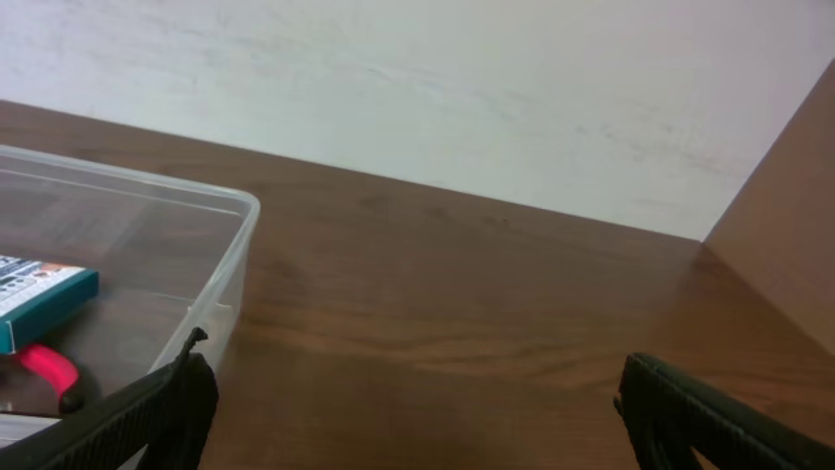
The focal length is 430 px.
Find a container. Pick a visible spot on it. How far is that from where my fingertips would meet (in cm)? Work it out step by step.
Where the fingertips would meet: at (412, 388), depth ≈ 9.5 cm
Container: at (154, 229), depth ≈ 29.9 cm
Ahead = object depth − fingertip depth = 29.9 − 9.5 = 20.4 cm
Right of the fingertips ≈ -18.4 cm
Down from the fingertips ≈ -3.8 cm
Total distance = √(ahead² + right² + down²) = √(20.4² + (-18.4)² + (-3.8)²) = 27.7 cm
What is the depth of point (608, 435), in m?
0.312
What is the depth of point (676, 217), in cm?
66.6
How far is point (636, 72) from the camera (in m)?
0.552
